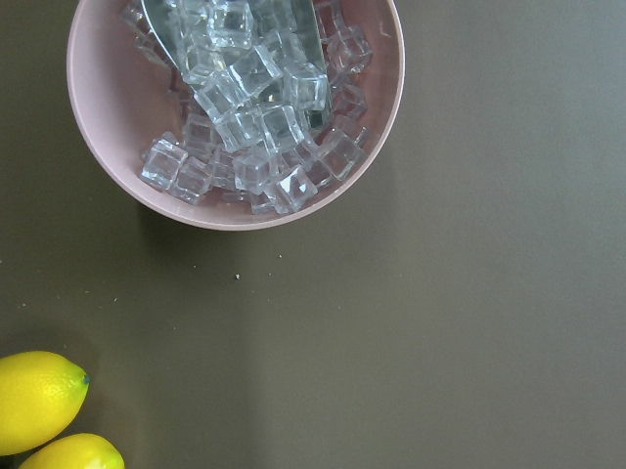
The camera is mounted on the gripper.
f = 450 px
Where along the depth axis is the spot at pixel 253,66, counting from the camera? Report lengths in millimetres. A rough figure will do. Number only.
271
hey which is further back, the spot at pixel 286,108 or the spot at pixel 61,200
spot at pixel 61,200
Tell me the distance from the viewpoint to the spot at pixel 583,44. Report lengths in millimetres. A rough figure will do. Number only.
362
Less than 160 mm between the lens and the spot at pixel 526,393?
no
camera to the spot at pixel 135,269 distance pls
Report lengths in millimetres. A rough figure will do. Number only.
360
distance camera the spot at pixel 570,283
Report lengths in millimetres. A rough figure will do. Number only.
358
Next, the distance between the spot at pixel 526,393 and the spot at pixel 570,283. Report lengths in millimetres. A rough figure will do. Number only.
93
